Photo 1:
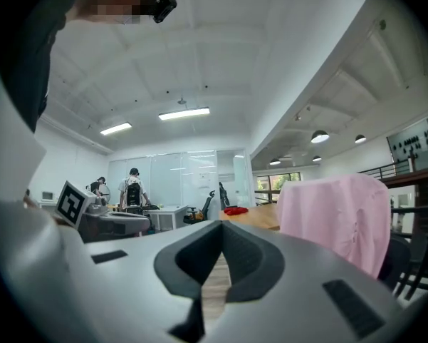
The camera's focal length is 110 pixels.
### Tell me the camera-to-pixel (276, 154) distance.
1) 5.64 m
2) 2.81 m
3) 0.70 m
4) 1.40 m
1

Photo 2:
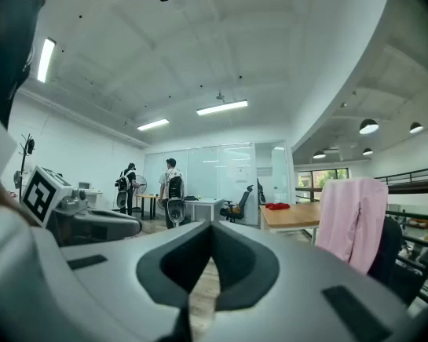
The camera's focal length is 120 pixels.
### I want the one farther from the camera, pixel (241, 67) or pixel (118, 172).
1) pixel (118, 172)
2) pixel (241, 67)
1

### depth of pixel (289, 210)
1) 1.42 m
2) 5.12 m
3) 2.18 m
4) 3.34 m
1

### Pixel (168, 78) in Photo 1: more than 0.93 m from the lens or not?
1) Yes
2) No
1

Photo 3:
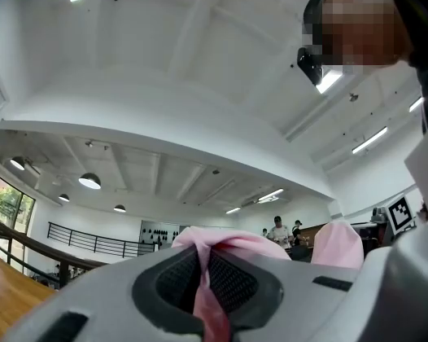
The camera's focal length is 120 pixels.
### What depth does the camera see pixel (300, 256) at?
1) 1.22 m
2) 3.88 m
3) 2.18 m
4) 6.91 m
1

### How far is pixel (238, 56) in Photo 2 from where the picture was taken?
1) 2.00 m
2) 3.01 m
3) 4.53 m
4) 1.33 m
1

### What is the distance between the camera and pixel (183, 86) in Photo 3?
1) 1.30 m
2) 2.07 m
2

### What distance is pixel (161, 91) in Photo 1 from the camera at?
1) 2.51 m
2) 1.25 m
1

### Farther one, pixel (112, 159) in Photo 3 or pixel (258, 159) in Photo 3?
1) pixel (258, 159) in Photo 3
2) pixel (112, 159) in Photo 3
2

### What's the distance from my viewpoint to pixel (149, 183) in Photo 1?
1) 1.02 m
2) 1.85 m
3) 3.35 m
3

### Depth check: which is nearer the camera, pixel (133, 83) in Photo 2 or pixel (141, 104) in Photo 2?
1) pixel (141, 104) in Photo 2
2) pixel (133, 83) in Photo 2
2

